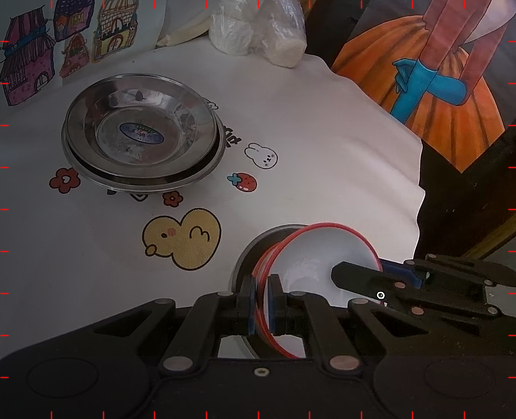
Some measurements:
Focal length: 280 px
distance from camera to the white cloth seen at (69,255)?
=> About 0.187 m.
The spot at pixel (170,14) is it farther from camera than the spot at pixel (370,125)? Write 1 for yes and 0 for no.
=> 0
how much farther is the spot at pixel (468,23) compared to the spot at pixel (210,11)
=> About 0.081 m.
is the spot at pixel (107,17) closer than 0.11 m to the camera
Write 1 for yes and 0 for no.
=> 0
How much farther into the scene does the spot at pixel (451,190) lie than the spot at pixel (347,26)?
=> About 0.168 m.
